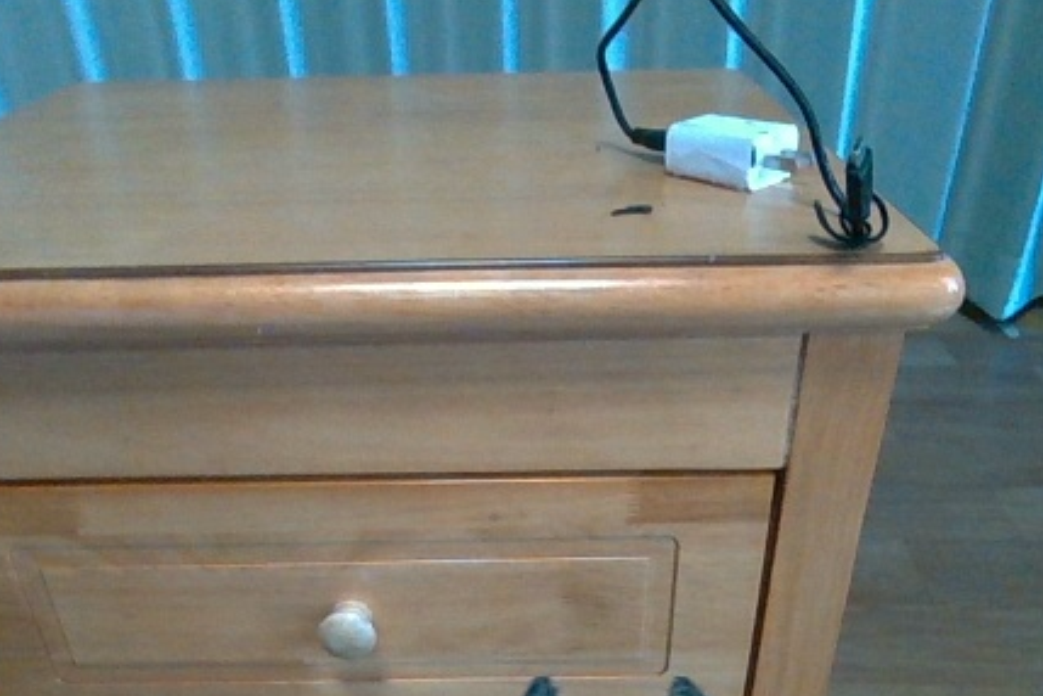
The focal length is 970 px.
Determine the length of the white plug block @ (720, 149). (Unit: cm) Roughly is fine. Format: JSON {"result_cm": 5}
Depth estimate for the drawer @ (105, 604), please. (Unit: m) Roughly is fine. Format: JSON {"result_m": 0.44}
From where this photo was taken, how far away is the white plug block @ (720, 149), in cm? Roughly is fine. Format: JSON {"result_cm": 42}
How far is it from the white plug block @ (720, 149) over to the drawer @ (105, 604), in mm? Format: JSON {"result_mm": 345}
